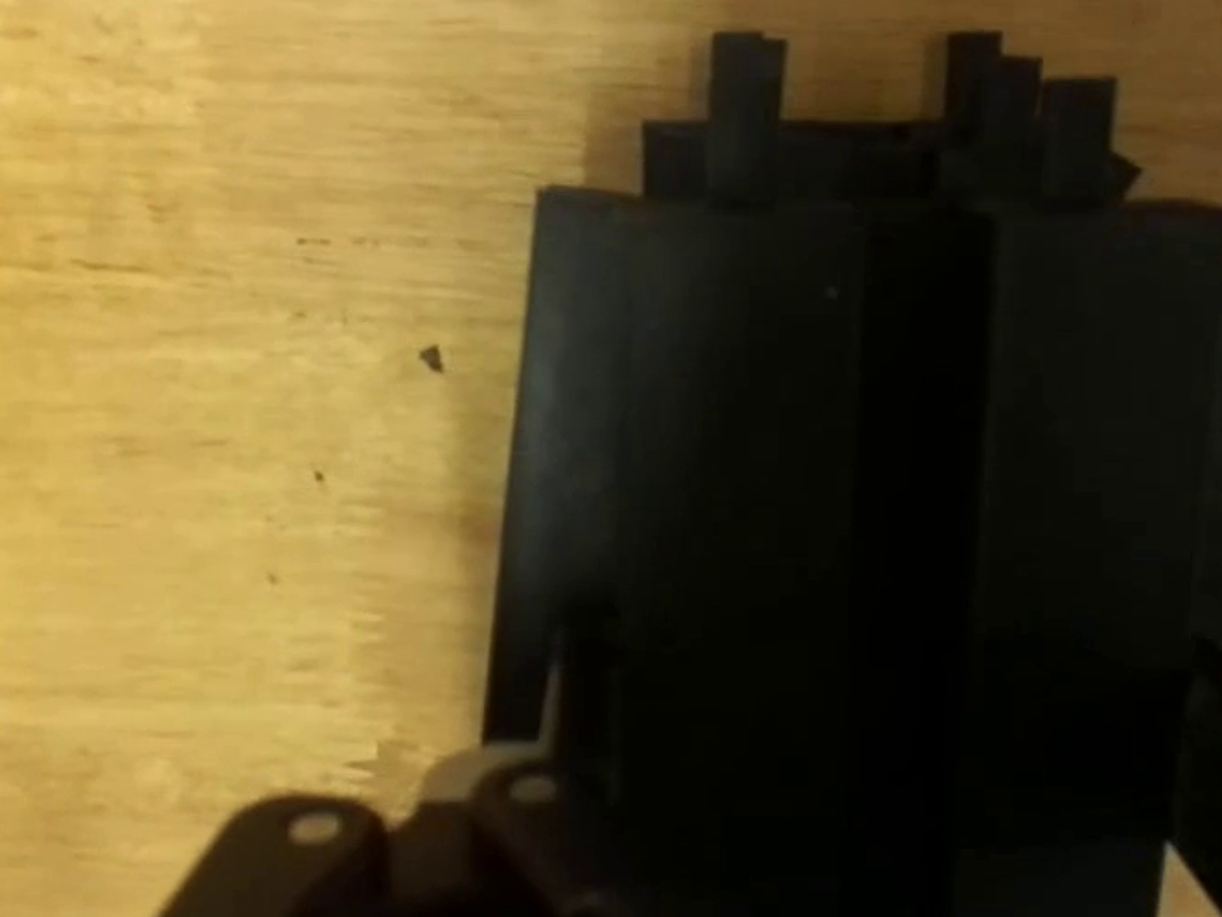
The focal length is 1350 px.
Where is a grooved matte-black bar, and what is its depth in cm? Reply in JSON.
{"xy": [1110, 278], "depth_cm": 13.7}
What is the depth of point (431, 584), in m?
0.229
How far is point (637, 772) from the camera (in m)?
0.150
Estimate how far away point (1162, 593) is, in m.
0.148
